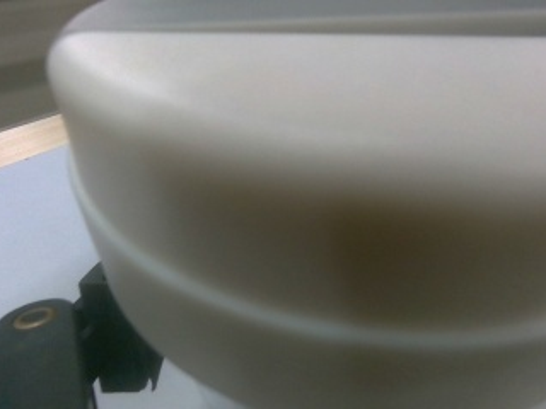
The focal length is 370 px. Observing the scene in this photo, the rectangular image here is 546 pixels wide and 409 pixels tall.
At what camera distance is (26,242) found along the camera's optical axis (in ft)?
0.592

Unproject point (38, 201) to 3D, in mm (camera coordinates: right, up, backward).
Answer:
(-125, 1, -205)

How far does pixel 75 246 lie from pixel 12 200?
5.9 cm

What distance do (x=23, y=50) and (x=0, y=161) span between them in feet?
3.639

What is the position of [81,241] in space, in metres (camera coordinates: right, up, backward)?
(-0.091, -0.017, -0.181)

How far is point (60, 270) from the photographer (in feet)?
0.548

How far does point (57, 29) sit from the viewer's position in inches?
46.27

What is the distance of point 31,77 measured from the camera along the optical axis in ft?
3.914

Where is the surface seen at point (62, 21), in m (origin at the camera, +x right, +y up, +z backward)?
(-0.647, 0.565, -1.174)

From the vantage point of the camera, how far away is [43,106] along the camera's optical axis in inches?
49.67

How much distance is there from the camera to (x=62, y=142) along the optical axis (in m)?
0.301

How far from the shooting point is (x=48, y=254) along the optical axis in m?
0.174

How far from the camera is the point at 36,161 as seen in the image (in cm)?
23.7

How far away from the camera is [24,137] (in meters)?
0.307
